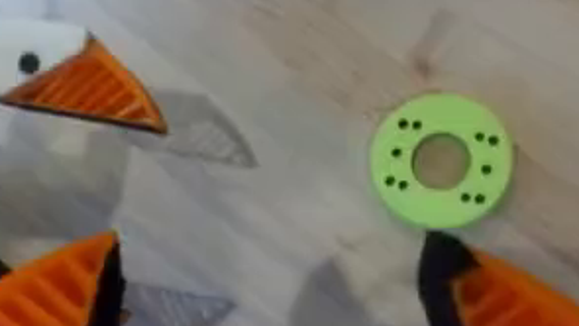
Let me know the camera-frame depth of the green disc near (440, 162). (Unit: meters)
0.479 meters.
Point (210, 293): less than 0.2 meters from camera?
No.
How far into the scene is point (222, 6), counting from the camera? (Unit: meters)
0.518 meters.
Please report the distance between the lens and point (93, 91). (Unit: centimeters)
34.6 centimeters.
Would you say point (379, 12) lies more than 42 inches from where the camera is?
No.
